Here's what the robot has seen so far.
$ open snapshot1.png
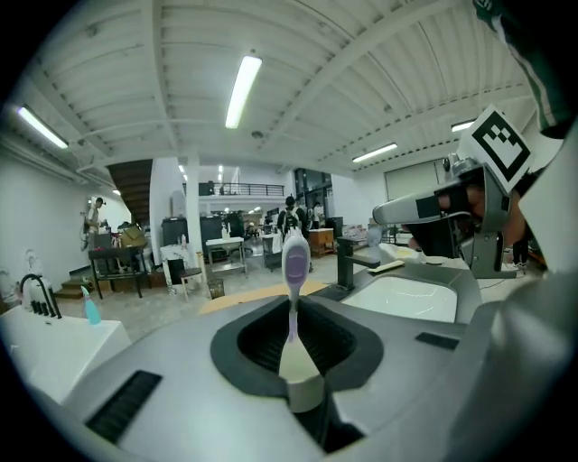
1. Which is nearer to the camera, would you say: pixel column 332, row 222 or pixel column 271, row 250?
pixel column 271, row 250
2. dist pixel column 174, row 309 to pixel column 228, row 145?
approx. 10.6 feet
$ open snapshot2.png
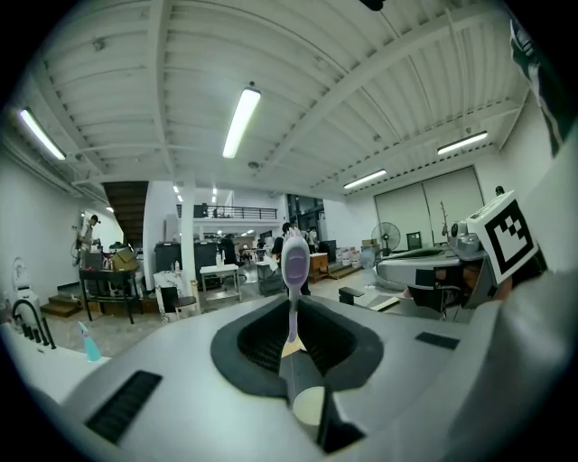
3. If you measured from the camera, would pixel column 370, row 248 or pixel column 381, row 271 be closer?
pixel column 381, row 271
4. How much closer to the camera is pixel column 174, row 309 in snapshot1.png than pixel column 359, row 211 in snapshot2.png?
11.0 feet
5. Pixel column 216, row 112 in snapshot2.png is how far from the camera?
approx. 4.4 feet
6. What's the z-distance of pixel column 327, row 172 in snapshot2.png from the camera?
approx. 11.1 feet
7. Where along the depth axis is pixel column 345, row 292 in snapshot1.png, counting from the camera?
approx. 1.4 feet
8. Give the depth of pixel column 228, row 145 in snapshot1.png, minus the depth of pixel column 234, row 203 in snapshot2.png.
-8.7 feet
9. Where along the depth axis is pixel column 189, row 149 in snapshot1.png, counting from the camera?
approx. 7.1 feet
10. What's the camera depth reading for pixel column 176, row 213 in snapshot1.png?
approx. 10.2 feet
